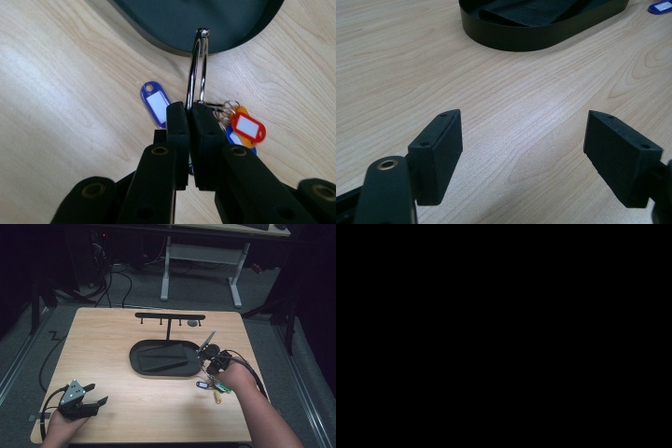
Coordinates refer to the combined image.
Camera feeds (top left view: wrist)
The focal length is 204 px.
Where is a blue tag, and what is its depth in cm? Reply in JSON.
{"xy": [157, 103], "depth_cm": 19.1}
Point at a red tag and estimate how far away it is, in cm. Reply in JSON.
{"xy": [249, 127], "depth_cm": 20.4}
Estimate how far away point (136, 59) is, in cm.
18.9
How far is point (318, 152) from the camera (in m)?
0.230
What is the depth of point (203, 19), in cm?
19.0
